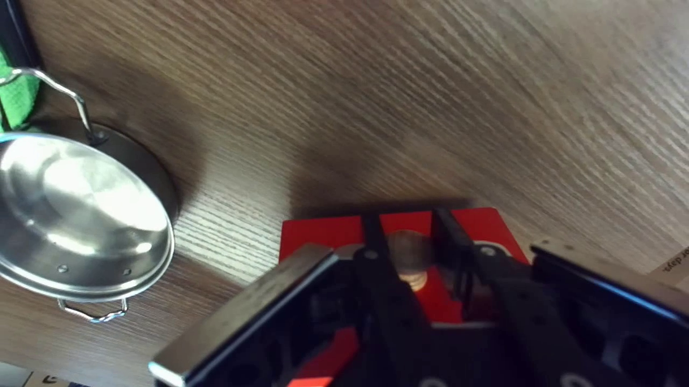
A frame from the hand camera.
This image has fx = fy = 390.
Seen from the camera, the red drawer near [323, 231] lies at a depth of 197 millimetres.
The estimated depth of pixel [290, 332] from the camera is 101 millimetres.
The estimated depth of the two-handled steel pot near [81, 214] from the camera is 222 millimetres.
